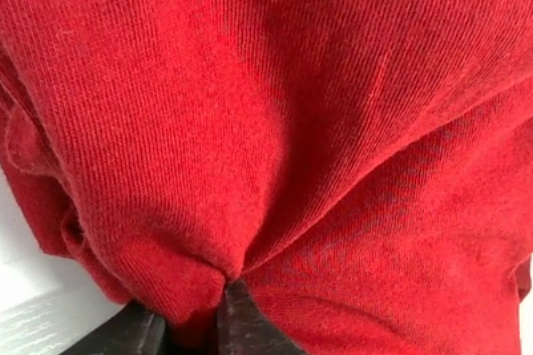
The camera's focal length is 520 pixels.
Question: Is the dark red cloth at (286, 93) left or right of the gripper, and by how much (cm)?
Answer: With respect to the gripper tips, the lateral displacement of the dark red cloth at (286, 93) is 2.2 cm right.

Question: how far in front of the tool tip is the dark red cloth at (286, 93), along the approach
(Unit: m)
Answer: To be level with the dark red cloth at (286, 93), the gripper must still advance 0.022 m.

